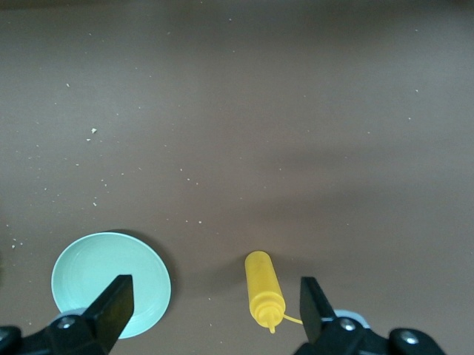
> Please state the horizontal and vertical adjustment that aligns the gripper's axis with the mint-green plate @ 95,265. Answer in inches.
Aligning the claw with the mint-green plate @ 95,265 in the tool frame takes 9.3 inches left and 5.1 inches down.
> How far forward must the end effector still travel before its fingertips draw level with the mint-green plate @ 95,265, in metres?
Close to 0.322 metres.
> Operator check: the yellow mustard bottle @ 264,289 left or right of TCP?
Right.
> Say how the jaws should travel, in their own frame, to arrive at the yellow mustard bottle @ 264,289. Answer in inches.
It's 1.9 inches right, 4.6 inches down and 8.4 inches forward in the gripper's frame.
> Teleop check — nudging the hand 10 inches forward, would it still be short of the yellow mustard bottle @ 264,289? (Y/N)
N.
